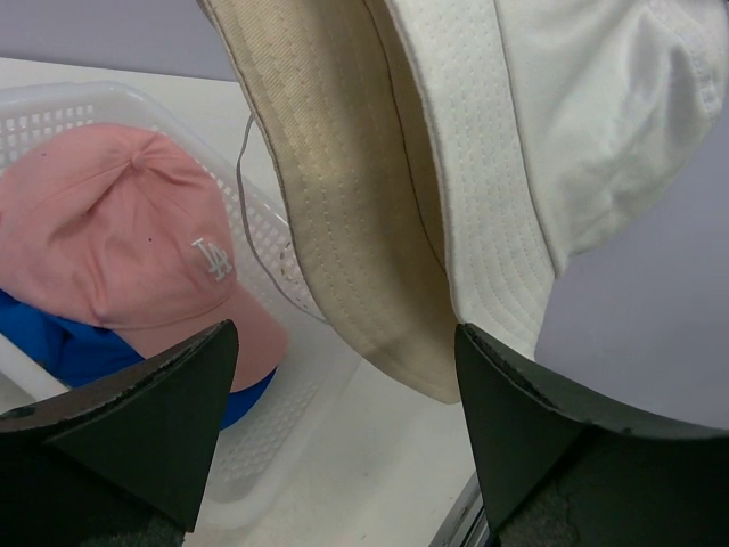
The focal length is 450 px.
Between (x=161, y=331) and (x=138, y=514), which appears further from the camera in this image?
(x=161, y=331)

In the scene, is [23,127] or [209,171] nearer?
[23,127]

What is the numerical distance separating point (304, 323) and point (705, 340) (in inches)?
22.54

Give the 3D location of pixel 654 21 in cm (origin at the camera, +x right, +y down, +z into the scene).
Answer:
(10.9, -9.6, 16.6)

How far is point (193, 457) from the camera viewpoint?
11.1 centimetres

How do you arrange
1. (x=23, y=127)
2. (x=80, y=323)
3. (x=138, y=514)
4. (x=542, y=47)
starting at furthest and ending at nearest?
(x=23, y=127) > (x=80, y=323) > (x=542, y=47) > (x=138, y=514)

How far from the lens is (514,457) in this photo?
0.092m

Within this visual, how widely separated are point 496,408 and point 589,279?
678 mm

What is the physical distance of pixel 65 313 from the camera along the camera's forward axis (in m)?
0.309

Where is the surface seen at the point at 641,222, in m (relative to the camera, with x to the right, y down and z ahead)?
(0.401, -0.080, 0.637)

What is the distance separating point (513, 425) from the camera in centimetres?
9.3

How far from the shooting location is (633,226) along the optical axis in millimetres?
644

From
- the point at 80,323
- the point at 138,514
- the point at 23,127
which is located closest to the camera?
the point at 138,514

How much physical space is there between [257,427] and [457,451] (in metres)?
0.275

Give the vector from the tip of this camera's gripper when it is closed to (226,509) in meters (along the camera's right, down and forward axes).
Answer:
(-0.074, 0.116, 0.107)

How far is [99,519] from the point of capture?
0.240 ft

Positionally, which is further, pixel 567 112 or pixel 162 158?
pixel 162 158

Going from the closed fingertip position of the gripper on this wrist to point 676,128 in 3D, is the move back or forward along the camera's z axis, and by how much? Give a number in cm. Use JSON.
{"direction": "forward", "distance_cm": 3.4}

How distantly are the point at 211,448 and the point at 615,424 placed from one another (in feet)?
0.337

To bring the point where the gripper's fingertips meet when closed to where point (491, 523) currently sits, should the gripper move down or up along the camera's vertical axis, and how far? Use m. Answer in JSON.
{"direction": "down", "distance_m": 0.042}

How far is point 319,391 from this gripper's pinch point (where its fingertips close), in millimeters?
214

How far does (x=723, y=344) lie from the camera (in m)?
0.619

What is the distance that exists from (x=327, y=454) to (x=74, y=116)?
38.9cm

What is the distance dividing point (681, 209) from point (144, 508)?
2.351 ft

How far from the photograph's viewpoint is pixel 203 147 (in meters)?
0.440

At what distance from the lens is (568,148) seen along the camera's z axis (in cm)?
16.5

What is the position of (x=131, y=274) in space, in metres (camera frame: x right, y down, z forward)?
(-0.173, -0.003, 0.334)
